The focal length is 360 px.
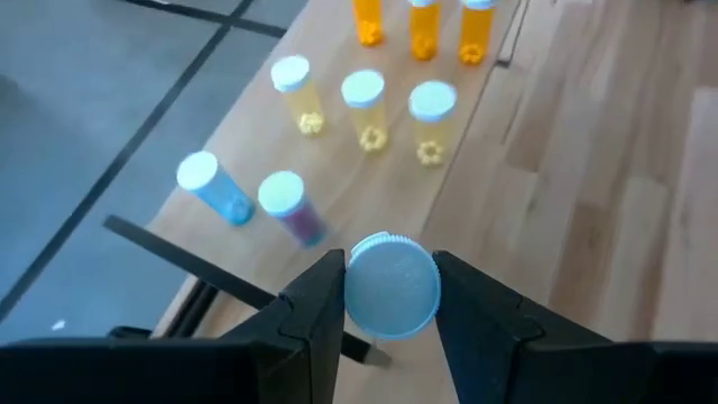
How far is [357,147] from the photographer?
27.8cm

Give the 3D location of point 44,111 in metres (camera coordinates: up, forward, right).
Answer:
(0.487, 1.873, -1.652)

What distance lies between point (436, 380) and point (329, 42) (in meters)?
0.33

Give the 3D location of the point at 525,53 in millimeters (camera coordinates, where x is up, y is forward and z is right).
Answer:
(201, 478, 217)

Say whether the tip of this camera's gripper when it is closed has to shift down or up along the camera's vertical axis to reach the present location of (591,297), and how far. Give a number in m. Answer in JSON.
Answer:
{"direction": "down", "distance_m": 0.069}

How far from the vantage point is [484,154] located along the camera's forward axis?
1.390 ft

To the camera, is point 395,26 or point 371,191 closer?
point 371,191

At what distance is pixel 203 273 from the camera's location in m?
0.22

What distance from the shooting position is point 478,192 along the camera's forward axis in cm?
40.4

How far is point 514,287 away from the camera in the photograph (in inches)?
14.04

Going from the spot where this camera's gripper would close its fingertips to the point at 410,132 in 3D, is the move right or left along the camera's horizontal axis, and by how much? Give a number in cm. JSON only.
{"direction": "right", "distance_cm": 2.7}

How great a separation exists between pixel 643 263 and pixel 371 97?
318 mm

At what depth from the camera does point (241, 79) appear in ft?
5.73

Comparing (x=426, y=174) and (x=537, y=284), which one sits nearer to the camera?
(x=426, y=174)

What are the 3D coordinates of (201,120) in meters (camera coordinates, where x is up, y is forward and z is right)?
(0.391, 1.674, -0.740)

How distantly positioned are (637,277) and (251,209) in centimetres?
35.8

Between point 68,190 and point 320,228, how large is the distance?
1.90m

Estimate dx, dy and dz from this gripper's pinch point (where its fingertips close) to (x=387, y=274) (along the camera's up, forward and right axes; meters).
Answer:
(0.001, -0.016, -0.003)

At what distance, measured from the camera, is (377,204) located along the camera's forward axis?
0.26m

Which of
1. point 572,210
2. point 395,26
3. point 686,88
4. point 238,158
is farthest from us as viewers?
point 686,88

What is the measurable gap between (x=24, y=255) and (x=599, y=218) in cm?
202.9

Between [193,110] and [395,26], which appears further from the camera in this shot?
[193,110]

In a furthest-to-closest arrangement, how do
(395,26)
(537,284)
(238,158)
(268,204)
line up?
(537,284), (395,26), (238,158), (268,204)

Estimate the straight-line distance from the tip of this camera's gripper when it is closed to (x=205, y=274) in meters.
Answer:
0.15

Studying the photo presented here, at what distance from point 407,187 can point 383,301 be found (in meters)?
0.17

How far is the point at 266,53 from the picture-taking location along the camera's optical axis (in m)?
1.79

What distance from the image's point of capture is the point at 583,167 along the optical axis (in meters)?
0.40
